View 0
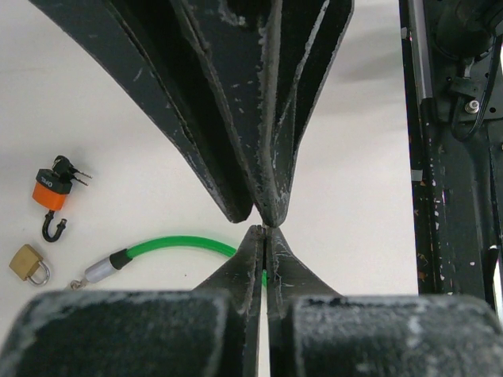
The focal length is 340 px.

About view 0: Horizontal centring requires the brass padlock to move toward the right.
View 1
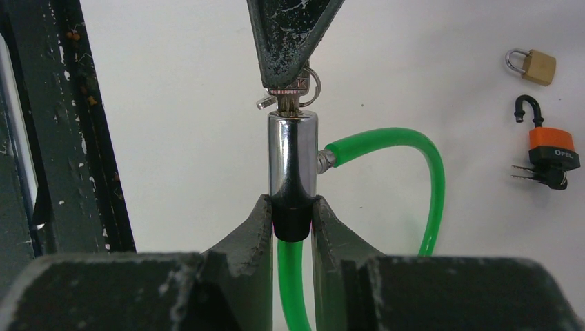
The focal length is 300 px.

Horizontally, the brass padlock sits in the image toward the right.
